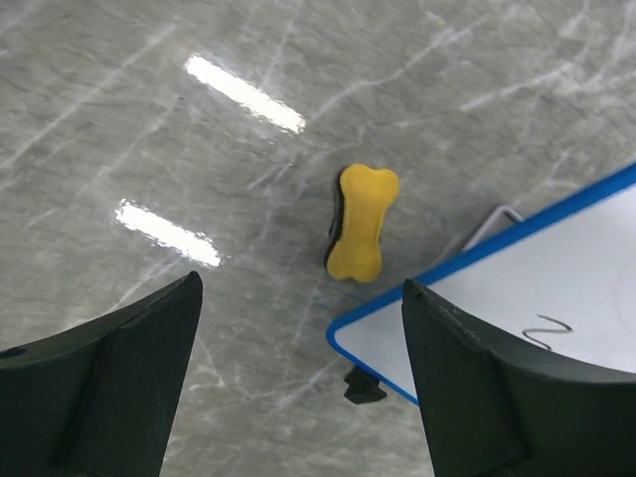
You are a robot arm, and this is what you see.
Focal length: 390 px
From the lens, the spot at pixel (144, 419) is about 10.1 cm away.
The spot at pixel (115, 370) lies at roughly 8.6 cm from the camera.
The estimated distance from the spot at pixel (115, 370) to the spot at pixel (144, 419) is 2.3 cm.
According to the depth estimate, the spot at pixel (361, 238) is 24.5 cm from the camera.
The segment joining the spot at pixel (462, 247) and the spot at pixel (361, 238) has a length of 8.4 cm.
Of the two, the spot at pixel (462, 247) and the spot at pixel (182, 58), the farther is the spot at pixel (462, 247).
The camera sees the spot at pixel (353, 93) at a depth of 24.4 cm.
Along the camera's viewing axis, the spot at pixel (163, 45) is 22.4 cm out.
